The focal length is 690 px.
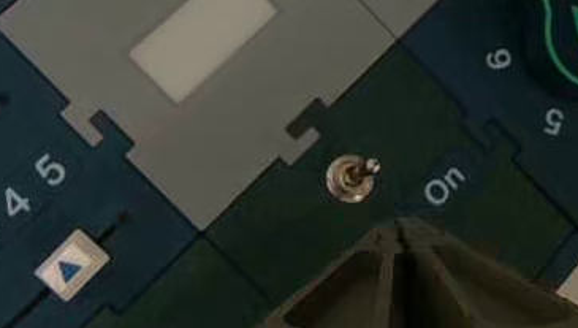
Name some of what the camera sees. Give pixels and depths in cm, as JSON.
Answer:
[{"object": "toggle switches", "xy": [350, 178], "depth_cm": 24.4}]

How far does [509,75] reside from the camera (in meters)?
0.255

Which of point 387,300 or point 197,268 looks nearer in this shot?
point 387,300

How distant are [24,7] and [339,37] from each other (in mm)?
108

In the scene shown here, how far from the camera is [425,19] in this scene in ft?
0.828

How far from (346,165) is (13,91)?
11.4 cm

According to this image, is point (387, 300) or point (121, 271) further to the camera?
point (121, 271)

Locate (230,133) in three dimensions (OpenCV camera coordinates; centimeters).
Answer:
(-2.0, -1.1, 24.2)

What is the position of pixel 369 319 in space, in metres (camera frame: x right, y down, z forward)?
(0.011, 0.021, 0.092)

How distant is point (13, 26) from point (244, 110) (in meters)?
0.081

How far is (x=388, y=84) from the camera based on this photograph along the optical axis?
9.81 inches

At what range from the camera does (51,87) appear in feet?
0.774

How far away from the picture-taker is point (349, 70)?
0.814 ft

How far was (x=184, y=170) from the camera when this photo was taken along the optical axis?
0.786 ft

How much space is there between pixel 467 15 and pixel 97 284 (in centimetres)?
16.3

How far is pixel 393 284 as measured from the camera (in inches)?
4.19

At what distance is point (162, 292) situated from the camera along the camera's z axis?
236mm

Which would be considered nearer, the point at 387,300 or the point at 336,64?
the point at 387,300
